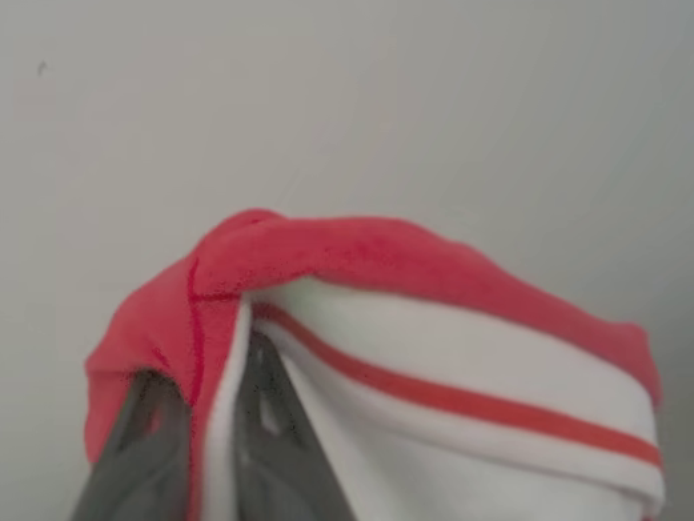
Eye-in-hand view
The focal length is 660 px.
Query: Which lies at the greater depth: pixel (357, 73) or pixel (522, 175)?
Result: Pixel (522, 175).
Query: Give the depth of pixel (57, 127) relative to the camera. Report lengths in centimetres. Round it.
Result: 41 centimeters.
Query: Pixel (1, 55) and pixel (59, 316): which of them is farther from the lens?
Result: Pixel (59, 316).
Query: How far is pixel (352, 89) from me, looking through this camera? Report lengths in centimetres. Round it.
Result: 44 centimeters.
Query: Need depth of pixel (199, 156) from the camera. Report lengths in centimetres. Round it.
Result: 44 centimeters.
